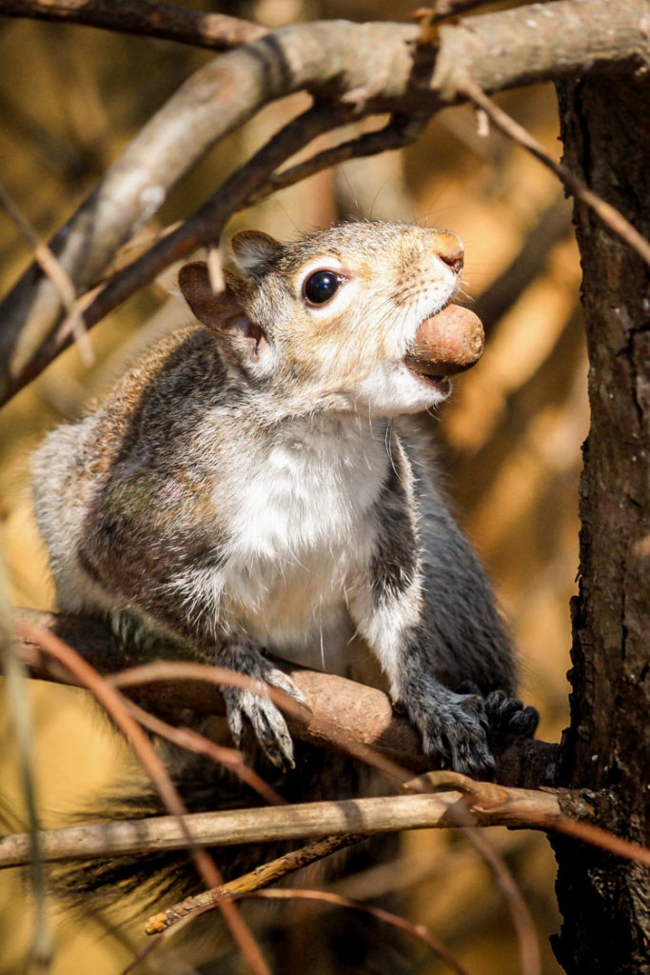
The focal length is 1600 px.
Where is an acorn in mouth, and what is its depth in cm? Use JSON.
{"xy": [445, 347], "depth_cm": 34.5}
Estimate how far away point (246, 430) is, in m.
0.379
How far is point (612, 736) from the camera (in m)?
0.338
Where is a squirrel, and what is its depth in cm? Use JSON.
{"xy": [290, 502], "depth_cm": 37.8}
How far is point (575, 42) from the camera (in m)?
0.305
